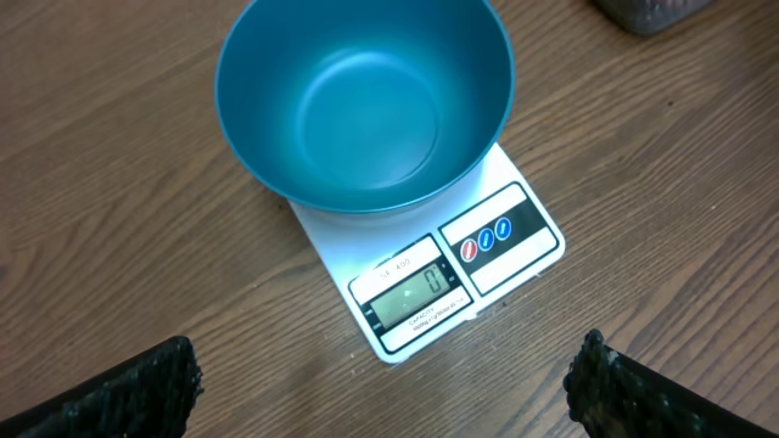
Prompt: Would you say the blue bowl at (x=366, y=84) is left or right of the gripper?
Response: left

Prompt: How far ahead of the fingertips is the white scale at (x=429, y=260), measured along the gripper's pointing direction in cm?
Response: approximately 16.0 cm

Prompt: State the lateral offset of the blue TARE button at (x=504, y=224) with respect to the gripper tips. Give it in cm.
Response: 7.9 cm right

Prompt: Measured only along the gripper's pointing direction, how far away from the fingertips is the red button at (x=469, y=248) in cm?
Response: approximately 16.5 cm

Prompt: Could you tell me how far to the left or right the red button at (x=469, y=248) is from the fingers in cm?
Response: 5.4 cm right

Prompt: Where is the blue bowl at (x=366, y=84) vertically relative to where my hand is pointing, in the wrist camera image in cm?
Response: 3.4 cm up

